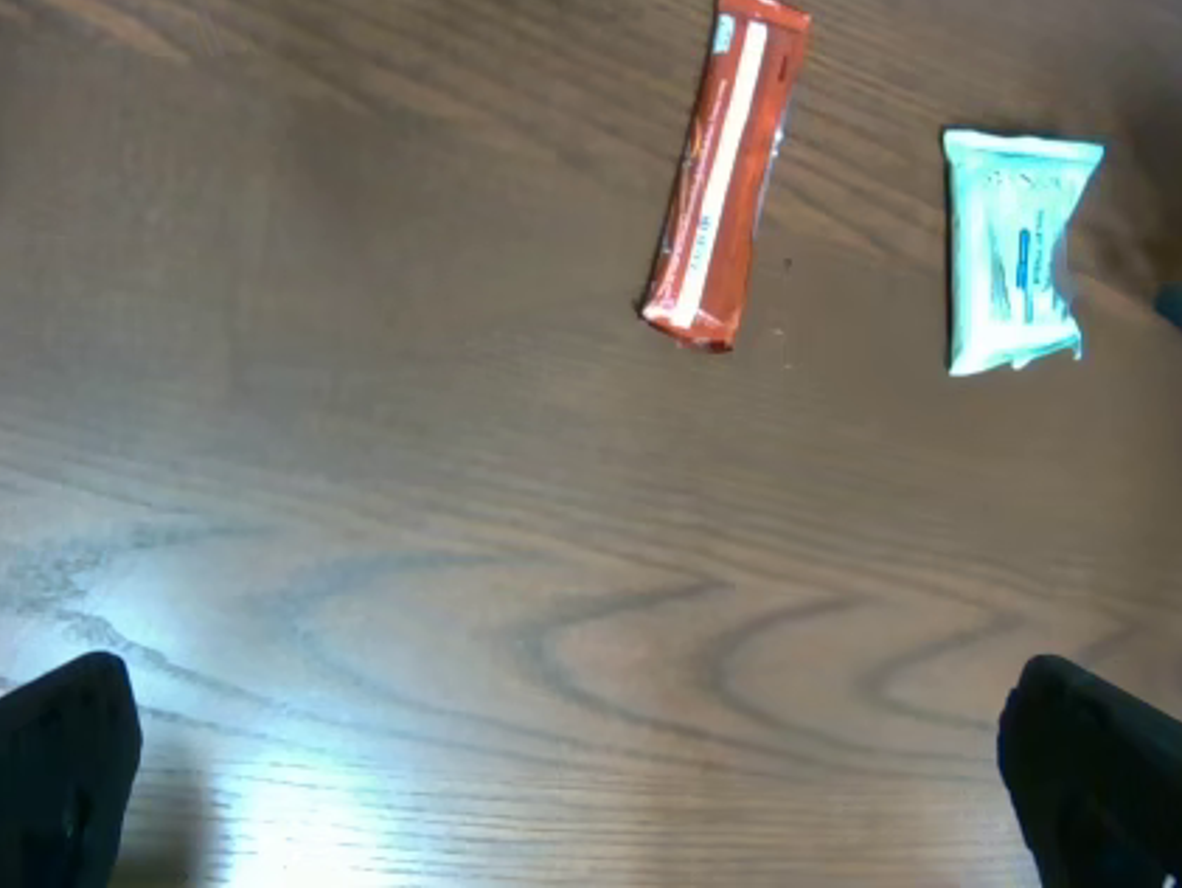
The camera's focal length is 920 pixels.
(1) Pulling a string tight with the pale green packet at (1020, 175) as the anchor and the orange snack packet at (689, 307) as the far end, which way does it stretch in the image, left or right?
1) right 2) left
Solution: 2) left
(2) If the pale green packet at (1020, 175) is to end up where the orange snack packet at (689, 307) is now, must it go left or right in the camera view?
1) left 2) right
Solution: 1) left
